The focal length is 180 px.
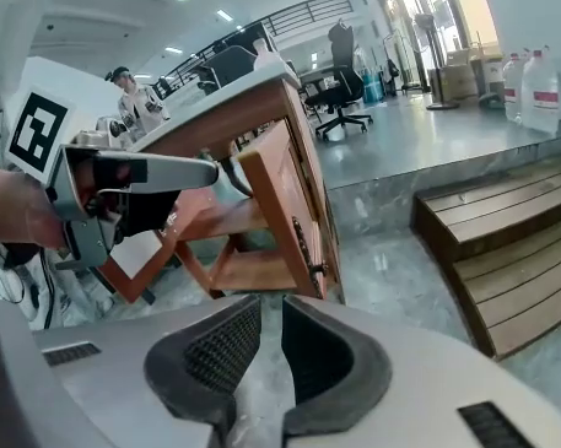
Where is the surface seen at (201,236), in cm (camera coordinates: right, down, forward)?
(-27.1, 4.6, 61.2)

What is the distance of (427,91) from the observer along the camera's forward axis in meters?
2.75

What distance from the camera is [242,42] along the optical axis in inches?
44.85

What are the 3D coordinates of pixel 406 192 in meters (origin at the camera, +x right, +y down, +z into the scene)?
(0.577, -0.134, 0.748)

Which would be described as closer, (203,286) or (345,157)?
(203,286)

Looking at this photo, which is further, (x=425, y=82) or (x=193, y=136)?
(x=425, y=82)

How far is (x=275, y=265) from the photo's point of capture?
833 mm

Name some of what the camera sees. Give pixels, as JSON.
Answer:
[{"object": "door", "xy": [289, 204]}]

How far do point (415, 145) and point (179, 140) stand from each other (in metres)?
1.21

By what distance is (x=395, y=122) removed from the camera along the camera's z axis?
150.0 centimetres

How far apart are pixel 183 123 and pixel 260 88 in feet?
0.64

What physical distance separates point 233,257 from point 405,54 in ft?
17.51

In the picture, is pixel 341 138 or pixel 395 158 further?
pixel 341 138

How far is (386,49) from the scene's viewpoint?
9.992 feet

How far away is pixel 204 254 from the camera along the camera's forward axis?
124.9 cm

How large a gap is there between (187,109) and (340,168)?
83.6cm

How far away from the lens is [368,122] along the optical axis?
68.18 inches

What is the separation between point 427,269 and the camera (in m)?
0.65
